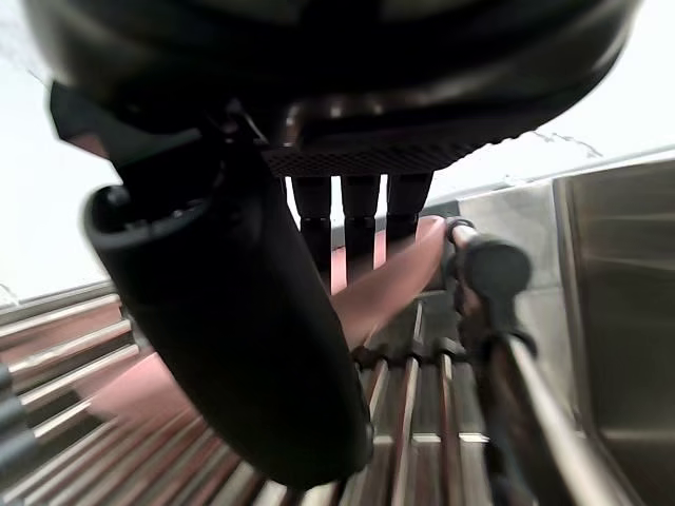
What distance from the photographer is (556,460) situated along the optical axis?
4.9 centimetres

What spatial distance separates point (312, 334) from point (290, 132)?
37 millimetres

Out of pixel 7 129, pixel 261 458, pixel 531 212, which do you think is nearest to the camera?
pixel 261 458

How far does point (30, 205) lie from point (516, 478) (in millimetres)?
794

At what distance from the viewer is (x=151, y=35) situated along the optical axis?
0.121ft

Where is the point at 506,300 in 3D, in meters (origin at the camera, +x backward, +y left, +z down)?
(-0.094, -0.049, 0.012)

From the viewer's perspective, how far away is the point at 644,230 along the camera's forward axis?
0.513 ft

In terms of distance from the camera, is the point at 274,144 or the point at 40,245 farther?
the point at 40,245

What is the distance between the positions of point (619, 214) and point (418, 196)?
12.5 centimetres

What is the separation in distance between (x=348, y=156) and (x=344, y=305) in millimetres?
45

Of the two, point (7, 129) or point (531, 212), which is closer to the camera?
point (531, 212)

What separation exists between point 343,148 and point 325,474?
0.07 m

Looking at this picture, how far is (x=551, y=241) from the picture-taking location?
0.21 m

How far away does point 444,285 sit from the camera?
0.457ft

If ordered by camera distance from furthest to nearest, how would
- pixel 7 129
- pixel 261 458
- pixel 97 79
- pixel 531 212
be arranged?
pixel 7 129, pixel 531 212, pixel 261 458, pixel 97 79

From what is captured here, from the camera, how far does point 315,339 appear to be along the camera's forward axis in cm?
6.2

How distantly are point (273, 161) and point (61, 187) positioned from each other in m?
0.66

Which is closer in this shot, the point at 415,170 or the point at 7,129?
the point at 415,170

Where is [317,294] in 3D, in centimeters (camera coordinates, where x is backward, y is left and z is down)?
(-6.3, 0.5, 0.7)

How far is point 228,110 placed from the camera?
4.7cm

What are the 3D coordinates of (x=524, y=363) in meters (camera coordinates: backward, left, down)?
(-0.064, -0.037, 0.021)

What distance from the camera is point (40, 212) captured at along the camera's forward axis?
0.56 metres

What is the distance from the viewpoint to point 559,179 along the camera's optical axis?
20.0 cm
